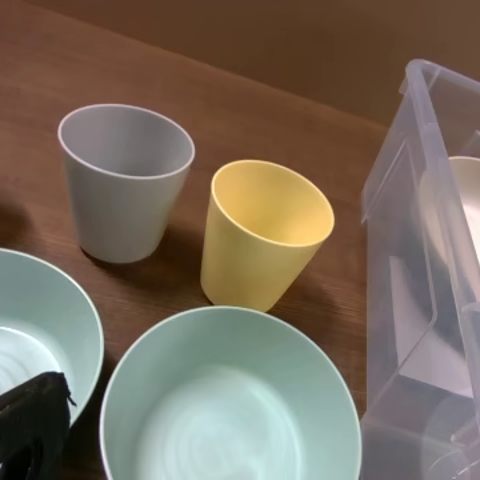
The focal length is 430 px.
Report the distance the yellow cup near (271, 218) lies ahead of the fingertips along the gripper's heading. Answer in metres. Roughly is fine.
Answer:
0.21 m.
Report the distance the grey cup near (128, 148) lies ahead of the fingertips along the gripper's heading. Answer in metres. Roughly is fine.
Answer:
0.22 m.
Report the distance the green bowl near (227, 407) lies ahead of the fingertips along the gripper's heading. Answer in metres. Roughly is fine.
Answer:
0.11 m.
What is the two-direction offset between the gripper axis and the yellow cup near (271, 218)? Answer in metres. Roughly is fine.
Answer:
0.01 m to the left / 0.05 m down.
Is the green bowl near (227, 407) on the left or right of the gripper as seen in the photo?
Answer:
Left.
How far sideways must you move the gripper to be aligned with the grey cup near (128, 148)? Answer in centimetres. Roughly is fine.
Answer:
10 cm to the left.
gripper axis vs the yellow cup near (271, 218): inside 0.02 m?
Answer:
No.
